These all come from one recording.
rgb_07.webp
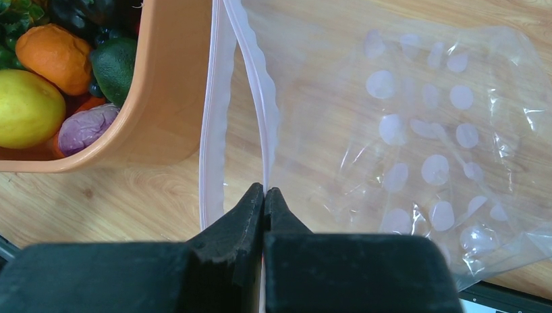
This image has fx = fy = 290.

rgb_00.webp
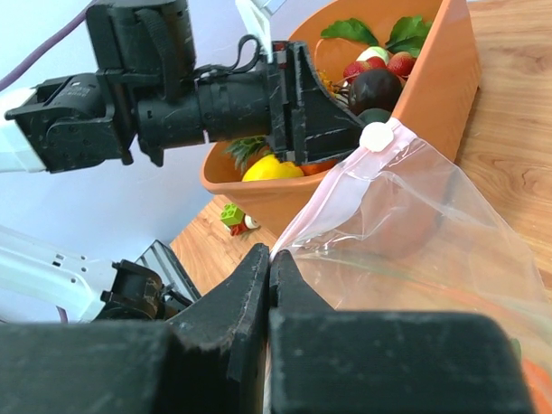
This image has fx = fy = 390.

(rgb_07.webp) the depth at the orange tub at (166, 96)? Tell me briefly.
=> 24.0 cm, roughly.
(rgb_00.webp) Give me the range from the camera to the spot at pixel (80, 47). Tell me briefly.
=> About 65.9 cm.
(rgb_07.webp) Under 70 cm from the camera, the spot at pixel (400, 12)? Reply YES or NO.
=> YES
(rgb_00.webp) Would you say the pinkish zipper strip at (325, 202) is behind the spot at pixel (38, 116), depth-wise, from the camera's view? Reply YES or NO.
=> NO
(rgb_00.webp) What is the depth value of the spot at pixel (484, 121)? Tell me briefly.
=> The camera is 49.0 cm from the spot at pixel (484, 121).
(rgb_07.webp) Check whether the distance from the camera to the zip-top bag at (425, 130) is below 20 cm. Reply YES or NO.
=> NO
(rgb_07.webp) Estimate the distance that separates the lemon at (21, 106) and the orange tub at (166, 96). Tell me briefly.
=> Close to 15.3 cm.
